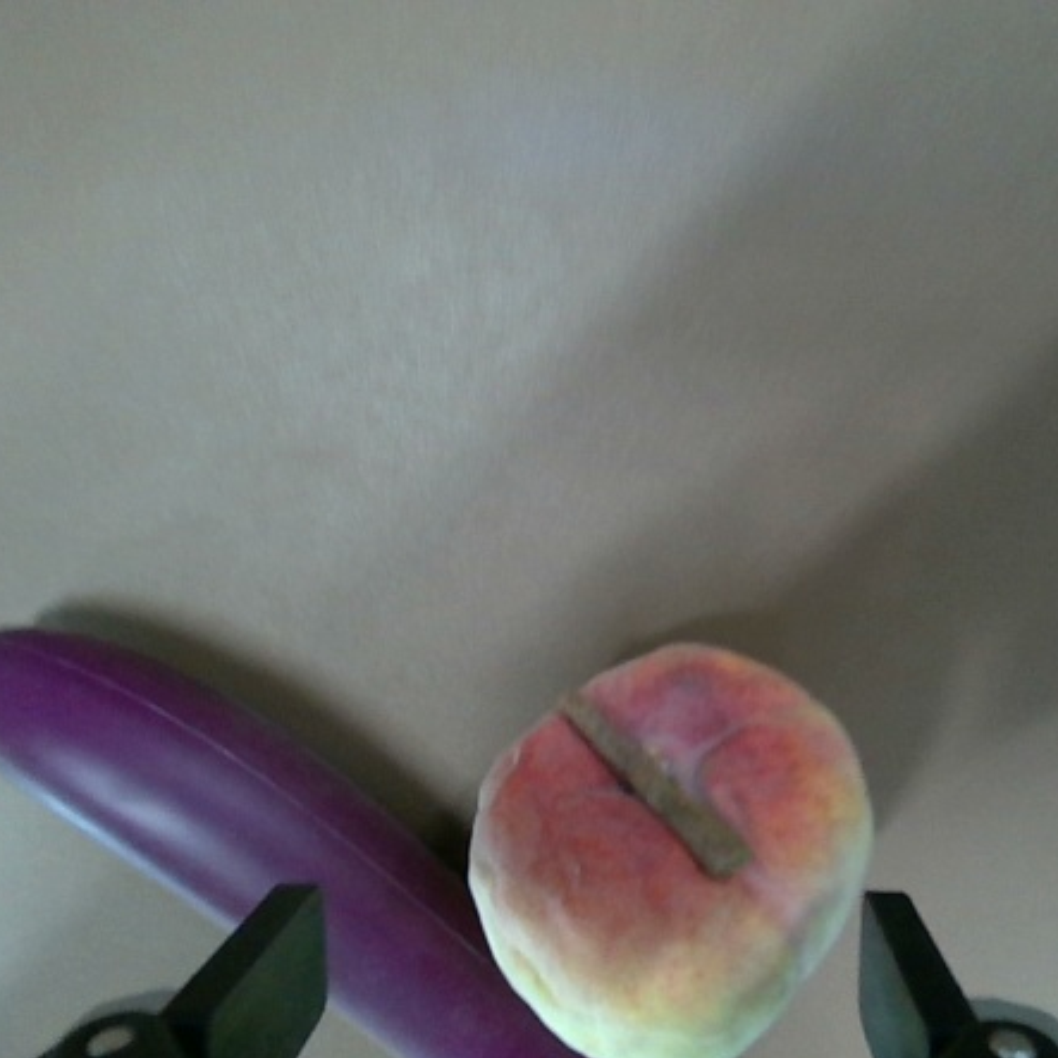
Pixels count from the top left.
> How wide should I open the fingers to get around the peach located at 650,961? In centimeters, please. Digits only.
7
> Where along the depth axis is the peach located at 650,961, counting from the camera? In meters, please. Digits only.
0.14
